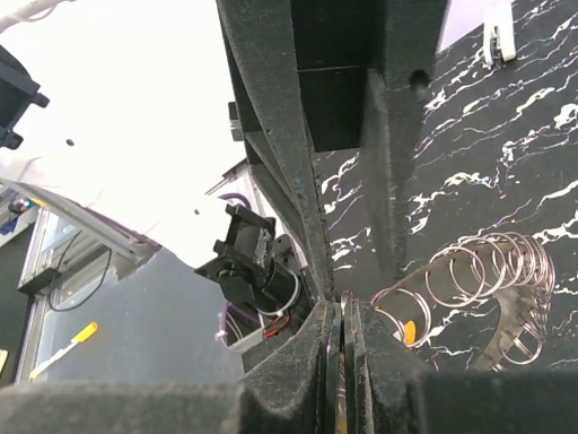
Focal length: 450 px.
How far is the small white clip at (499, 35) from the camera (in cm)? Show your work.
Physical size ≈ 4.1 cm
Edge pixels: (483, 35), (514, 35)
Size in pixels = 514 − 483 = 31 px
Distance from the camera = focal length × physical size / size in pixels = 450 × 4.1 / 31 = 59.5 cm
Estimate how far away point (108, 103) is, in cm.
64.6
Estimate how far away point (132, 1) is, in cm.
56.3
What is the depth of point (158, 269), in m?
0.755
